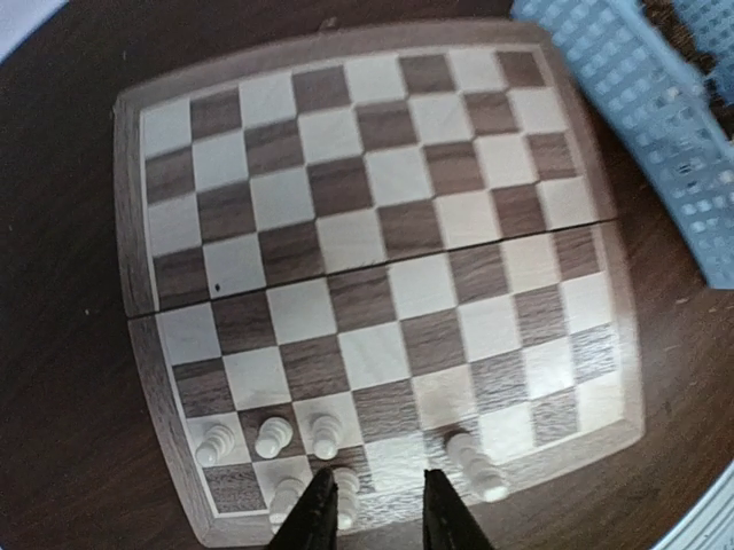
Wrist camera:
dist the spot at pixel (x=532, y=26) to the spot at pixel (x=662, y=141) (cm)	11.4
depth at the spot at pixel (x=431, y=128) (cm)	19.6
depth at the spot at pixel (x=532, y=26) (cm)	20.3
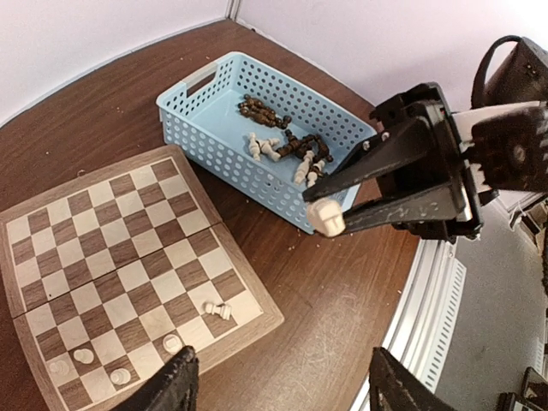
dist the spot at pixel (x=291, y=43) to the spot at pixel (x=275, y=262) (cm)	65.2
depth at the spot at pixel (x=291, y=43) (cm)	72.5
depth at the spot at pixel (x=163, y=353) (cm)	25.7
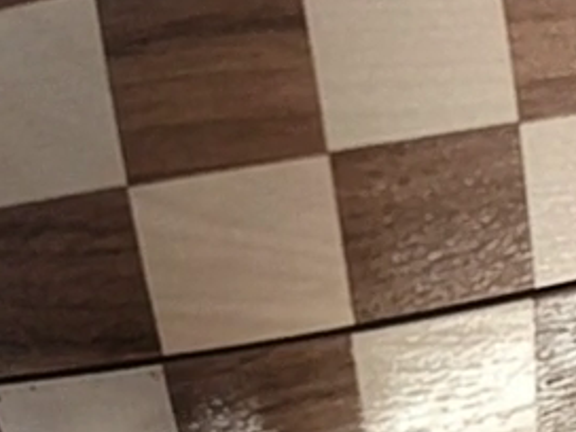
dist the spot at pixel (x=109, y=51) to the spot at pixel (x=555, y=240) (cm)	7.7
depth at the spot at pixel (x=187, y=106) (cm)	10.4
depth at the spot at pixel (x=109, y=51) (cm)	10.2
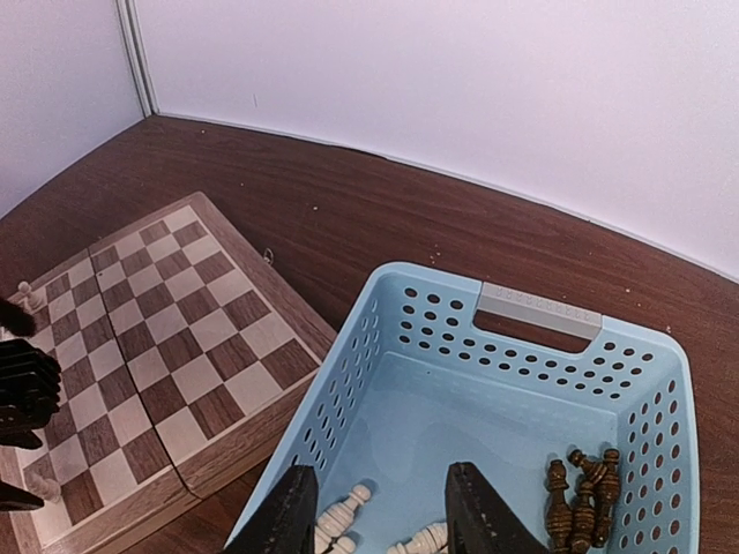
dist the spot at pixel (x=662, y=67) to the spot at pixel (x=228, y=341) (cm)	48.3
depth at the spot at pixel (x=476, y=124) (cm)	44.0
depth at the spot at pixel (x=561, y=326) (cm)	21.7
